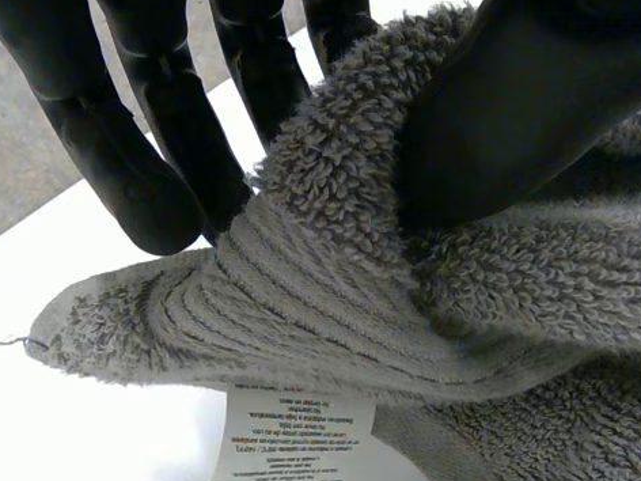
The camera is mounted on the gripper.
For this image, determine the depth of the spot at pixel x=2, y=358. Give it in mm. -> The depth is 372 mm.
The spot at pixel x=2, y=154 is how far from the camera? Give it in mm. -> Around 570 mm.
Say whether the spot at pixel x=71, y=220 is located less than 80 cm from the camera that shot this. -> Yes
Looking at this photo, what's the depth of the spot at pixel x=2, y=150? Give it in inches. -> The spot at pixel x=2, y=150 sits about 22.4 in away.
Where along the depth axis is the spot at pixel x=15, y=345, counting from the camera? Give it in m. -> The spot at pixel x=15, y=345 sits about 0.377 m away.
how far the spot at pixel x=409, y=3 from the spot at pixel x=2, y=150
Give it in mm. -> Just about 460 mm.
